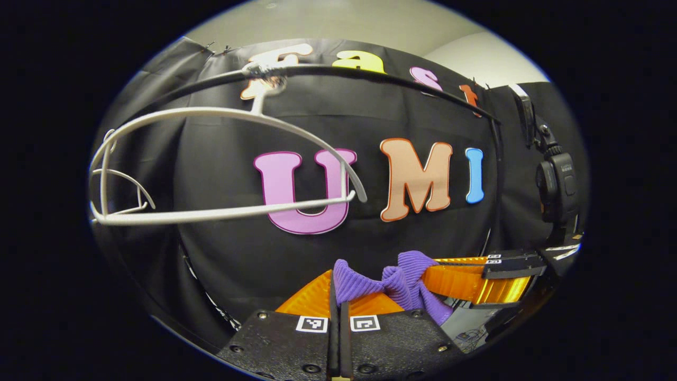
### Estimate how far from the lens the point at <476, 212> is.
Around 574 mm

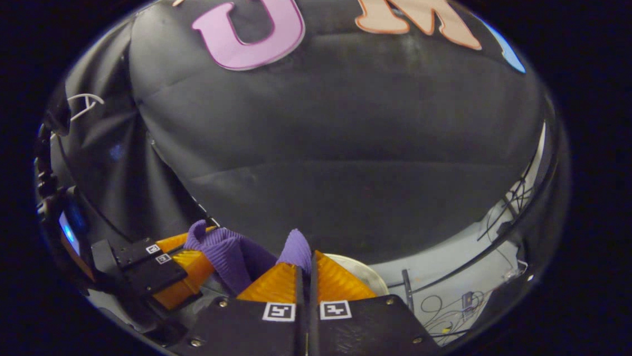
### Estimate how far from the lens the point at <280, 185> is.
Around 501 mm

